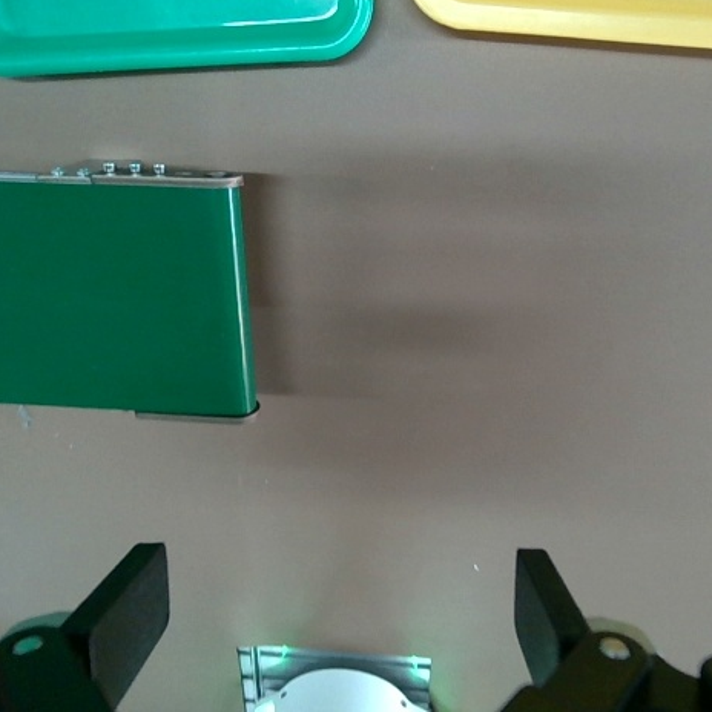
Aligning the claw with the green tray @ 9,25 in the gripper's own frame takes 22 centimeters left and 23 centimeters up.
In camera coordinates, the green tray @ 9,25 has a depth of 36 centimeters.
